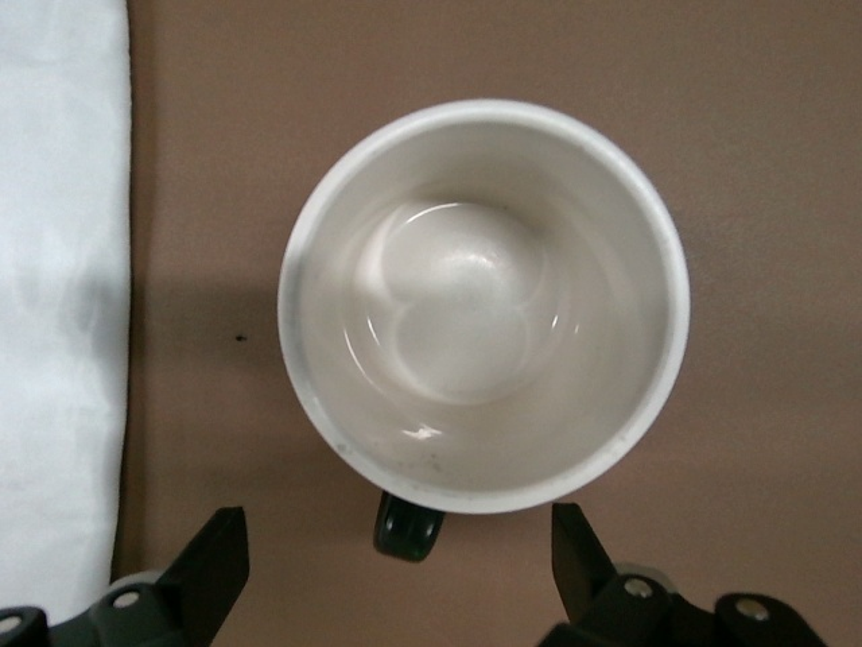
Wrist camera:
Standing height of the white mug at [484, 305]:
9.0 cm.
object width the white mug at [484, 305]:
9.4 cm.
